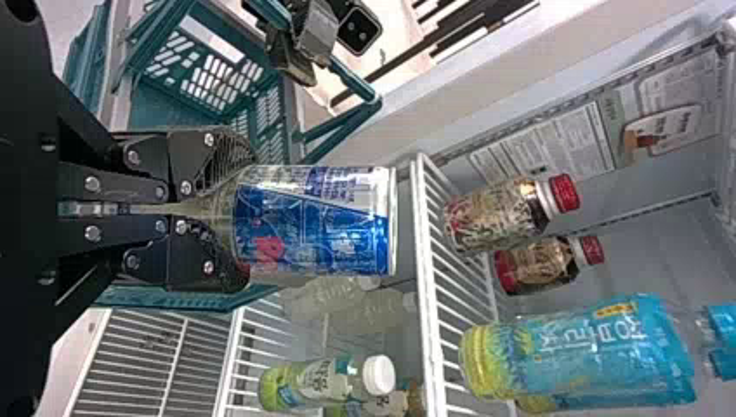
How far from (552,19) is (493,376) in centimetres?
30.7

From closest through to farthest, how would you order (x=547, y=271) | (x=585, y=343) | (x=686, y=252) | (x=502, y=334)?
1. (x=585, y=343)
2. (x=502, y=334)
3. (x=547, y=271)
4. (x=686, y=252)

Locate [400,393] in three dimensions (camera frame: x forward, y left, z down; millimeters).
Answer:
(491, -34, 244)

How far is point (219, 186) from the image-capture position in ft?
0.501

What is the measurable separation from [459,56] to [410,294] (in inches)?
14.46

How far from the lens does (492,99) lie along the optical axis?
1.255 feet

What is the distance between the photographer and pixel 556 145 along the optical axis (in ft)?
1.419

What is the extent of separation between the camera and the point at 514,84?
36.7 cm

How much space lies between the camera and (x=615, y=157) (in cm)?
44.7

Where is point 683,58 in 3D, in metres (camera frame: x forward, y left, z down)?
(0.338, -0.280, -0.135)

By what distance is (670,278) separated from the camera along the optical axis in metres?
0.517

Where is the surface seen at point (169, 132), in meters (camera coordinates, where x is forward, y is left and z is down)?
(0.134, 0.073, -0.027)

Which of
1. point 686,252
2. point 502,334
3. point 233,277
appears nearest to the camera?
point 233,277

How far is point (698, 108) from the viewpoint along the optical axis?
382 mm

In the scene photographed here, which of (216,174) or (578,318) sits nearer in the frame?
(216,174)

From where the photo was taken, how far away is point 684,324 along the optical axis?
26.7cm

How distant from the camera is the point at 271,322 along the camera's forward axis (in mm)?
534

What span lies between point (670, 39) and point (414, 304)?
0.444 metres

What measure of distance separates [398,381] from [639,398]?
0.277 m

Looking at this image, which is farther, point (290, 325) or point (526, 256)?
point (290, 325)

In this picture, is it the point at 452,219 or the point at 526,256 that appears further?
the point at 526,256

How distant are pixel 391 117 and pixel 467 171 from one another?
0.130 meters

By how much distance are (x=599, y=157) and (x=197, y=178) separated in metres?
0.457
